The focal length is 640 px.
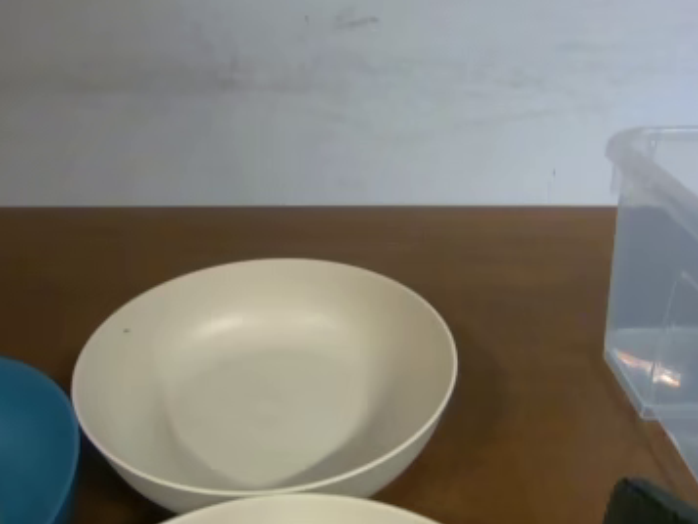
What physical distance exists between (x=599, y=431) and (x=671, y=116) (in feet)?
1.148

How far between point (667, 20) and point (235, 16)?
360 millimetres

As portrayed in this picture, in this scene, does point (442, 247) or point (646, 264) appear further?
point (442, 247)

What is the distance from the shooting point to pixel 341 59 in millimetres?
570

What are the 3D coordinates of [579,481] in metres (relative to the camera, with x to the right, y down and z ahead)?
(0.115, 0.110, 0.319)

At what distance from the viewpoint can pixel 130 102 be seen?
1.954ft

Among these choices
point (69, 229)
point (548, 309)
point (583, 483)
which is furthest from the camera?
point (69, 229)

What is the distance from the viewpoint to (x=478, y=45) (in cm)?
56.0

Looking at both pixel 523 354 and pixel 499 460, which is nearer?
pixel 499 460

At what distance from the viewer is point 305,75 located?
57.8 centimetres

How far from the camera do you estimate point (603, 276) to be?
502 millimetres

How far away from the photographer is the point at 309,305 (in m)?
0.423

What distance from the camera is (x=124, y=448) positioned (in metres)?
0.300

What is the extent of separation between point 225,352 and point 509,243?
275mm

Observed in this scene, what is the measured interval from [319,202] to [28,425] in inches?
14.80

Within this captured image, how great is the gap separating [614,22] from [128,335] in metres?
0.461

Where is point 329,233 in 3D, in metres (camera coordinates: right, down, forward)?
(-0.019, -0.025, 0.581)

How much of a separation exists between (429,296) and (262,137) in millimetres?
238

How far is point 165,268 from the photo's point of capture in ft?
1.719

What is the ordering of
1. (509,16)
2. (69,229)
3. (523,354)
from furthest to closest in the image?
(69,229)
(509,16)
(523,354)

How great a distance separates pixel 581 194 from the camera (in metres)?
0.618

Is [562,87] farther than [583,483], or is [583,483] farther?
[562,87]

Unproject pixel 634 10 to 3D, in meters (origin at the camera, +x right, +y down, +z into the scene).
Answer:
(0.232, -0.205, 0.541)
